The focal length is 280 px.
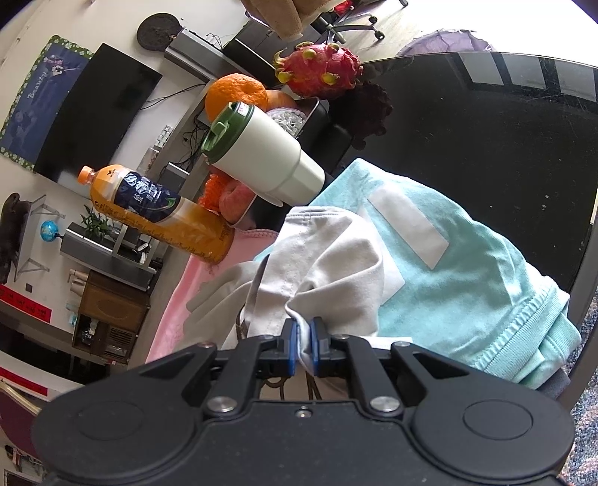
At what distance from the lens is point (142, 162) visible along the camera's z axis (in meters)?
1.86

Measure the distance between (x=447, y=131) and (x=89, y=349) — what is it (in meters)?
2.96

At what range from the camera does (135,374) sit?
0.06m

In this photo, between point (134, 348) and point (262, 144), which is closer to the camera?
point (262, 144)

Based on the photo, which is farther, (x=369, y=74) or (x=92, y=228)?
(x=92, y=228)

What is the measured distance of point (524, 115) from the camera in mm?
172

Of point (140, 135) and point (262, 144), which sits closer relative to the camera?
point (262, 144)

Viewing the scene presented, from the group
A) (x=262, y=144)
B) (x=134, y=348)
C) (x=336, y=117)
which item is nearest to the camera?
(x=262, y=144)

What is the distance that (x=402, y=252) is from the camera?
0.551ft

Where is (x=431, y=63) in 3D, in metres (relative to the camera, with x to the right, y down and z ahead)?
(0.174, -0.268, 0.283)

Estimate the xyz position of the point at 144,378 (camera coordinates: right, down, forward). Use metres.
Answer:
(-0.043, 0.032, 0.061)

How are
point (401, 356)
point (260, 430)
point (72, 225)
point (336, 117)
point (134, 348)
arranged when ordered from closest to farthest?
point (260, 430)
point (401, 356)
point (336, 117)
point (72, 225)
point (134, 348)

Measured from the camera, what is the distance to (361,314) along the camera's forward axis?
0.13 metres

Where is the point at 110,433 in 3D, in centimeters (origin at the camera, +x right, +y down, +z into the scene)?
(-4.0, 3.6, 3.8)

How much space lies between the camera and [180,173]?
193.7 centimetres

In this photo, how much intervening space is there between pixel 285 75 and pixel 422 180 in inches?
11.51

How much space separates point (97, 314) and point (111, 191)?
7.147ft

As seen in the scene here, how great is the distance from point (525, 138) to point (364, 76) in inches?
12.52

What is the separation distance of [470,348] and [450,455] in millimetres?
98

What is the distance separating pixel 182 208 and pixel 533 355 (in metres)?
0.46

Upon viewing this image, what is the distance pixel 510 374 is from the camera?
98mm

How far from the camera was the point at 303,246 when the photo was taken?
17.8cm

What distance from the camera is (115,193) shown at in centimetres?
34.0
